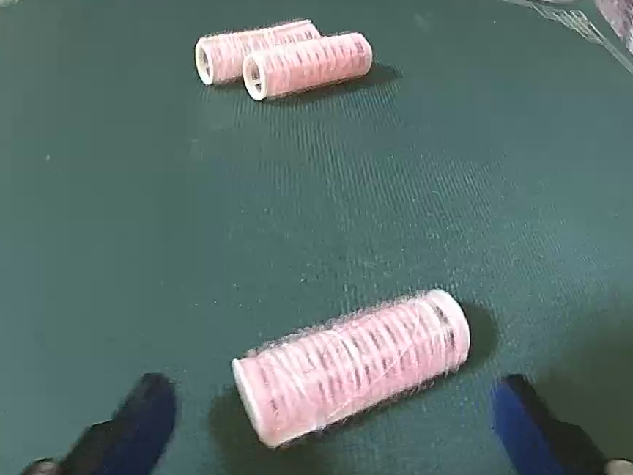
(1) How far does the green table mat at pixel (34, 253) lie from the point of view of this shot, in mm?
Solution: 156 mm
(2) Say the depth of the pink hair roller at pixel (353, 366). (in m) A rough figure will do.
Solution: 0.13 m
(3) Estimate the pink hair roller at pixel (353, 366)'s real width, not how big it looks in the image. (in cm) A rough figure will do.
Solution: 3 cm
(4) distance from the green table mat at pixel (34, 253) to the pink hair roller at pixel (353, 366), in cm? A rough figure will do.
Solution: 14 cm
